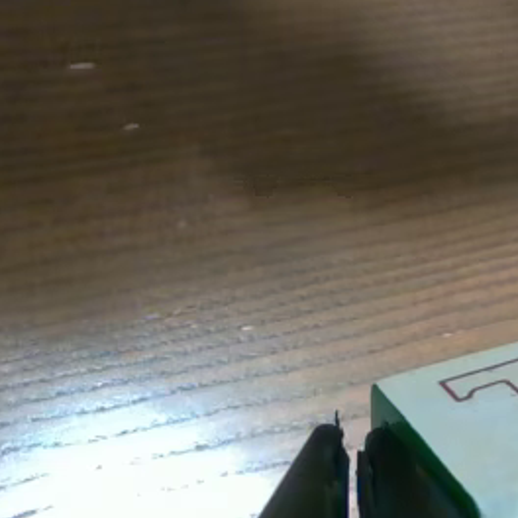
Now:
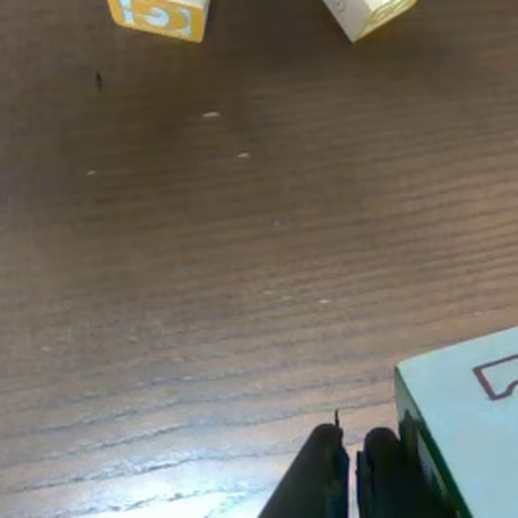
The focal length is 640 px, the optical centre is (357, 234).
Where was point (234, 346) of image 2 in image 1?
[121, 395]
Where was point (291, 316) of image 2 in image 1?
[202, 351]
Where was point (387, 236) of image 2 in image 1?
[334, 238]
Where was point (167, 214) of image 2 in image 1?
[17, 214]
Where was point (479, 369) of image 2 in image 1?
on the gripper
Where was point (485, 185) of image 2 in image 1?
[463, 169]
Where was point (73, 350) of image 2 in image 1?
out of view
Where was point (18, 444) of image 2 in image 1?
out of view
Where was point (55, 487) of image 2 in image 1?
out of view
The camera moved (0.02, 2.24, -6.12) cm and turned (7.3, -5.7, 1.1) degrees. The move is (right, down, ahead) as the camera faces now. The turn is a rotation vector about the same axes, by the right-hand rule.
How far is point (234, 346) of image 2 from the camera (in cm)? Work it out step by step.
Same point in image 1: (121, 395)
Lens distortion: small
With the camera's turn undone = (121, 395) rotated by (-7.3, 5.7, -1.1) degrees = (187, 483)
Shift in y = 483 - 346 = 137 px
Pixels from centre = 483 - 234 = 249 px
Depth = (focal length * move down - pixels from centre * move ahead) / shift = (640 * 2.24 - 249 * (-6.12)) / 137 = (1433.6 - (-1523.88)) / 137 = 2957.48 / 137 = 21.6 cm
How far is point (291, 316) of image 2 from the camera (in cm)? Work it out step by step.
Same point in image 1: (202, 351)
Lens distortion: small
With the camera's turn undone = (202, 351) rotated by (-7.3, 5.7, -1.1) degrees = (267, 437)
Shift in y = 437 - 316 = 121 px
Pixels from centre = 437 - 234 = 203 px
Depth = (focal length * move down - pixels from centre * move ahead) / shift = (640 * 2.24 - 203 * (-6.12)) / 121 = (1433.6 - (-1242.36)) / 121 = 2675.96 / 121 = 22.1 cm
